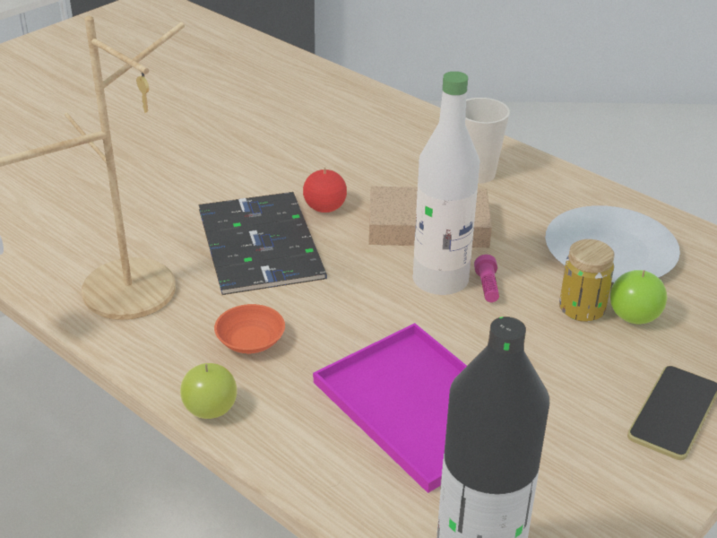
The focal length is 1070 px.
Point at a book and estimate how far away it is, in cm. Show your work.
Position in the image: (260, 243)
Edges: (209, 249), (310, 234)
Size in pixels = √((310 − 209)² + (249 − 234)²) = 102 px
True size ≈ 14.4 cm
Distance = focal length × true size ÷ size in pixels = 1070 × 14.4 ÷ 102 = 151.1 cm
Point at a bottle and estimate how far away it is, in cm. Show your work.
Position in the image: (446, 196)
Edges: (418, 181), (477, 184)
Size in pixels = √((477 − 418)² + (184 − 181)²) = 59 px
True size ≈ 7.4 cm
Distance = focal length × true size ÷ size in pixels = 1070 × 7.4 ÷ 59 = 134.2 cm
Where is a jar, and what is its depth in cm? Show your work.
Position in the image: (587, 280)
Edges: (580, 320), (594, 239)
Size in pixels = √((594 − 580)² + (320 − 239)²) = 82 px
True size ≈ 10.5 cm
Distance = focal length × true size ÷ size in pixels = 1070 × 10.5 ÷ 82 = 137.0 cm
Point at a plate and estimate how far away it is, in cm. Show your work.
Position in the image: (619, 231)
Edges: (552, 221), (674, 265)
Size in pixels = √((674 − 552)² + (265 − 221)²) = 130 px
True size ≈ 18.2 cm
Distance = focal length × true size ÷ size in pixels = 1070 × 18.2 ÷ 130 = 149.8 cm
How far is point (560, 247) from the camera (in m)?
1.497
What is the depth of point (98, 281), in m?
1.420
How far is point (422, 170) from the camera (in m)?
1.337
